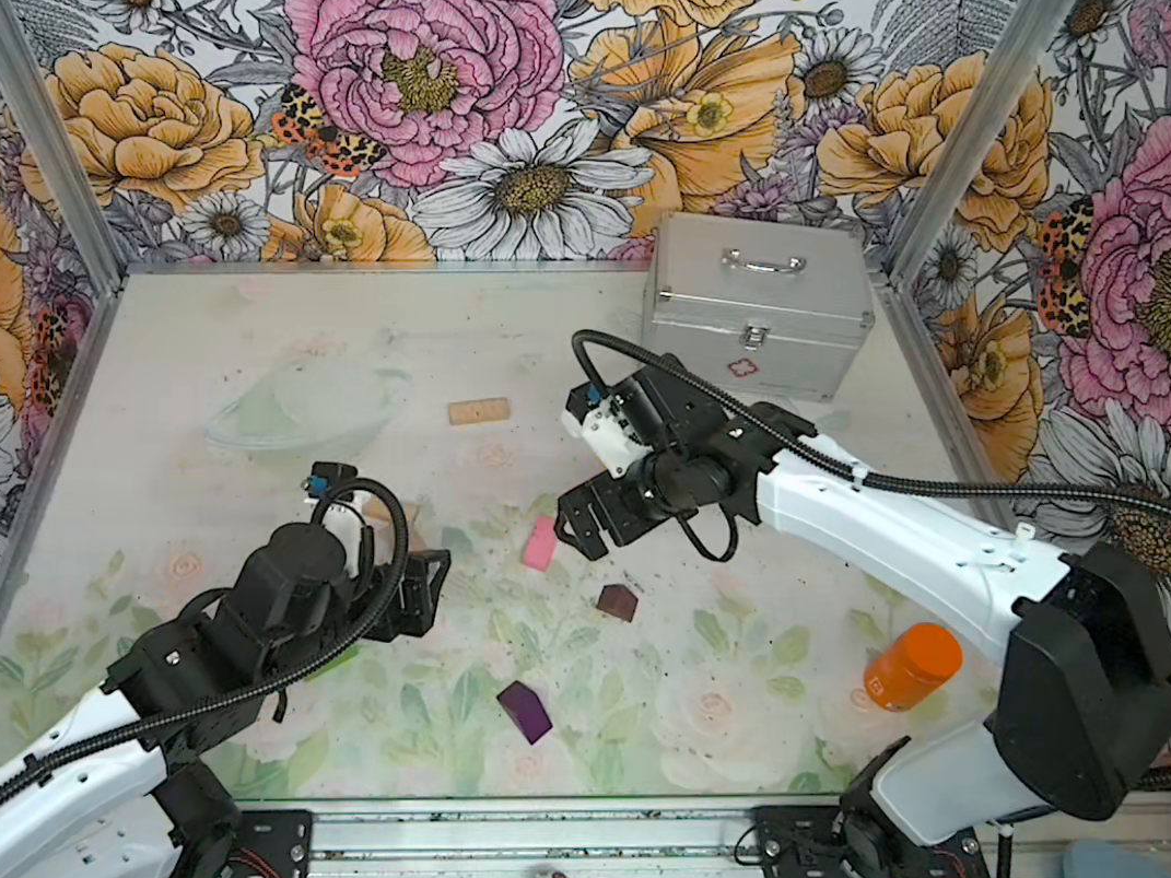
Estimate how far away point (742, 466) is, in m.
0.593
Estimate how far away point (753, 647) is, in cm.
88.0
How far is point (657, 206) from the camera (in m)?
1.200
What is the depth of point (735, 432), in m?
0.619
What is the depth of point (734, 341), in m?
1.029
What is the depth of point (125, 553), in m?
0.944
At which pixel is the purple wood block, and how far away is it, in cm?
(524, 707), 83.3 cm
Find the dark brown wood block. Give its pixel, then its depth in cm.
(616, 598), 89.5 cm
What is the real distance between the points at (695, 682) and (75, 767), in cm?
60.8
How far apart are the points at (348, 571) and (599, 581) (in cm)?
42.2
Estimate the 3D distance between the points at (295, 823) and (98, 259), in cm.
83.1
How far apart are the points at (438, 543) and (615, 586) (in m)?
0.203
